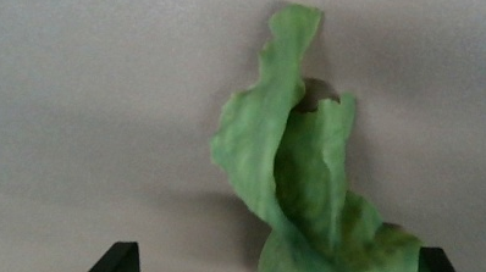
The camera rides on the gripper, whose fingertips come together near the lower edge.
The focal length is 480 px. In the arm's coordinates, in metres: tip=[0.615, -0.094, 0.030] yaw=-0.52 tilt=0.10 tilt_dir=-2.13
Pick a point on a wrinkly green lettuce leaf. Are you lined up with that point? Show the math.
Wrinkly green lettuce leaf: at (311, 201)
Spot straight below the gripper: (281, 253)
Gap right in the image ≈ 0.012 m
Gap up in the image ≈ 0.022 m
Image right, in the arm's axes = (cos(yaw), sin(yaw)) = (cos(-0.52), sin(-0.52)) = (0.868, -0.497)
Image up, in the arm's axes = (-sin(yaw), cos(yaw)) = (0.497, 0.868)
Move = gap right * image right + gap up * image up = 0.012 * (0.868, -0.497) + 0.022 * (0.497, 0.868) = (0.021, 0.013) m
Goal = tip + move = (0.615, -0.094) + (0.021, 0.013) = (0.636, -0.081) m
Length of the move = sqrt(0.021^2 + 0.013^2) = 0.025 m
Lined up (within 0.02 m)? 0.025 >= 0.02, so no
